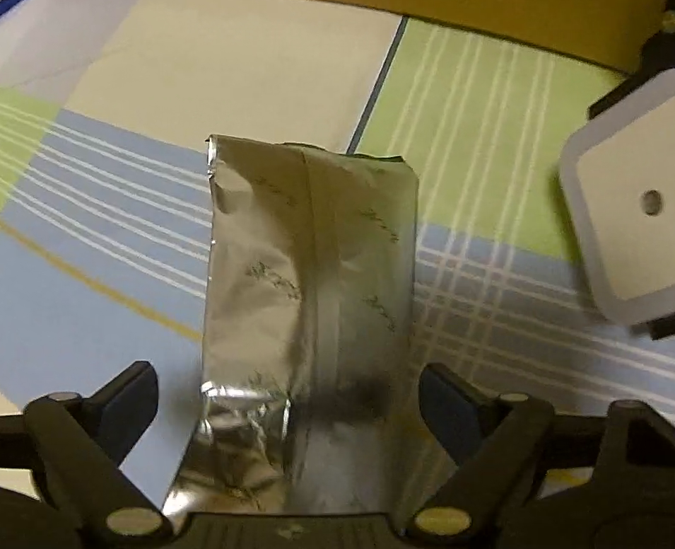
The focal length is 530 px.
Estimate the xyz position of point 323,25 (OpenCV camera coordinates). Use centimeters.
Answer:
(-0.5, -11.4, 22.4)

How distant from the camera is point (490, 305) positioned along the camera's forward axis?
16.8cm

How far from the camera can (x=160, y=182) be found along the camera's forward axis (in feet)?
0.698

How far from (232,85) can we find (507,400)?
183 mm

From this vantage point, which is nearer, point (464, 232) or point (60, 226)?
point (464, 232)

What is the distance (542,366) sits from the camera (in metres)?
0.158

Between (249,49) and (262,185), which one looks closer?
(262,185)

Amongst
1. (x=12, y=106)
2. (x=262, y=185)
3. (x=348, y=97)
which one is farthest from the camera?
(x=12, y=106)

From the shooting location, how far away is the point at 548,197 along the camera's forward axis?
0.176 metres

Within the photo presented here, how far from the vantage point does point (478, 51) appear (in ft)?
0.665

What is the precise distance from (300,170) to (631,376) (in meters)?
0.122

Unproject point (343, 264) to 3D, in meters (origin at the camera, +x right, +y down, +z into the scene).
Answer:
(0.002, -0.002, 0.136)

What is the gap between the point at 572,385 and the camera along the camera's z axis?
0.504 feet

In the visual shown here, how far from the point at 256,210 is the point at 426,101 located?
106 mm

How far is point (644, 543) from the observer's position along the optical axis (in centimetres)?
5.2

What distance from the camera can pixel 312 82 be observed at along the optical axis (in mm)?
214

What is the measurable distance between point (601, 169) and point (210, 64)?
0.182m

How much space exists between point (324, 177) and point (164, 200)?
9.6cm

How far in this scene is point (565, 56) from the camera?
0.193 metres

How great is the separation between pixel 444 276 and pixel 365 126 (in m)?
0.068

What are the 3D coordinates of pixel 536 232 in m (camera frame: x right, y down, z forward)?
(0.069, -0.014, 0.173)

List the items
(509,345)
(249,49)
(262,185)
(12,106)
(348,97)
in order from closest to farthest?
(262,185) < (509,345) < (348,97) < (249,49) < (12,106)

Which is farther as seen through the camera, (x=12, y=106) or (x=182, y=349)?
(x=12, y=106)
